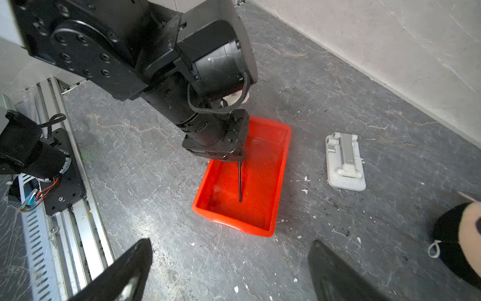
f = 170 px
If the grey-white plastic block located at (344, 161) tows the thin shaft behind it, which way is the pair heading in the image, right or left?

right

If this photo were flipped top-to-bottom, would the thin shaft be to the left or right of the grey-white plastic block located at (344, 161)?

left

